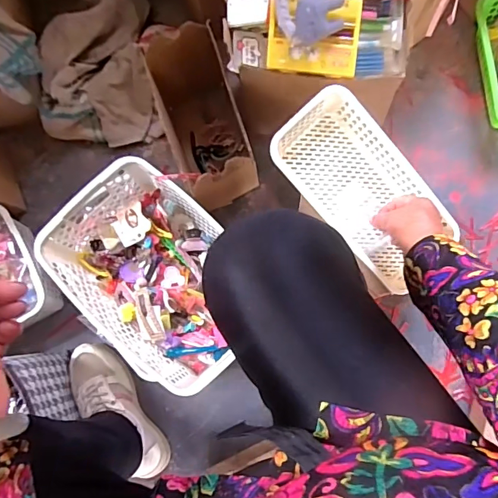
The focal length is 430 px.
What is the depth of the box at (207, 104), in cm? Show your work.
Endpoints: (164, 25), (226, 207)
Real size: about 30.0 cm
Apparent size = sqrt((226 - 164)^2 + (207 - 25)^2) = 192 px
Distance = focal length * real size / apparent size = 430 * 30.0 / 192 = 67.2 cm
